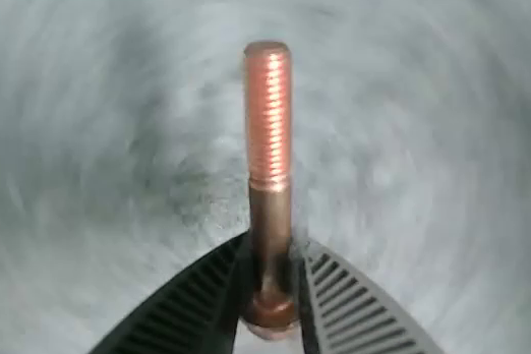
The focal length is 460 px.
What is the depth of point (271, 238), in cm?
11.4
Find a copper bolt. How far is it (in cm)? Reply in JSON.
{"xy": [271, 314], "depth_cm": 12.0}
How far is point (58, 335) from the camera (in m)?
0.192
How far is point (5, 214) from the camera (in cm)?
17.2
